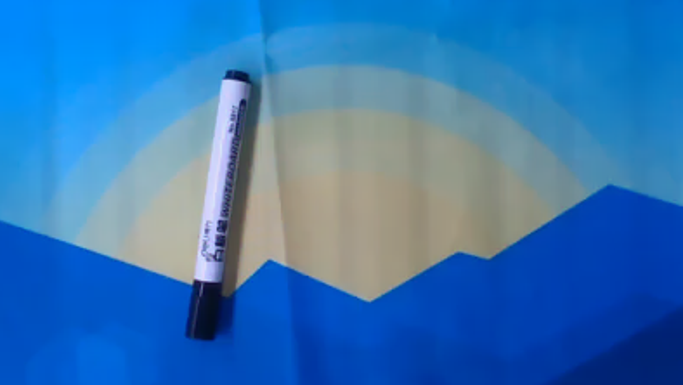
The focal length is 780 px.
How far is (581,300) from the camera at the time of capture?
440mm

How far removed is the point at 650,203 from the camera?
1.457 ft

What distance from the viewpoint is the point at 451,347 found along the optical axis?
432 mm

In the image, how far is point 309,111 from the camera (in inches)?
16.76

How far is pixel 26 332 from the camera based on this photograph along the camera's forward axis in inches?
16.11

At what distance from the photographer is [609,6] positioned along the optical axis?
0.443 metres

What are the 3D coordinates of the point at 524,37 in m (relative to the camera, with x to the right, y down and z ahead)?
(0.099, -0.085, 0.438)

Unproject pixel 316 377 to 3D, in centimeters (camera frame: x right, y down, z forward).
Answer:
(-1.4, 10.0, 42.4)

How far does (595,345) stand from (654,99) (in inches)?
5.44

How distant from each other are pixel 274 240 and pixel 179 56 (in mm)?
112

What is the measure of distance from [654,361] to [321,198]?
202 mm

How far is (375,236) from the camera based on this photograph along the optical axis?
42.8 cm

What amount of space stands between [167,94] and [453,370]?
0.216 metres

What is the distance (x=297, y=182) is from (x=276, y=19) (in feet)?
0.293

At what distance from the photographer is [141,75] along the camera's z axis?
41.7cm

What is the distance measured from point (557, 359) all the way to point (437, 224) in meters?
0.098

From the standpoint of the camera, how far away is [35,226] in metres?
0.410

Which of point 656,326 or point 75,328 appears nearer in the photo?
point 75,328

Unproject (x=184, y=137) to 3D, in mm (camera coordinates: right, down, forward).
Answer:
(-85, -30, 419)
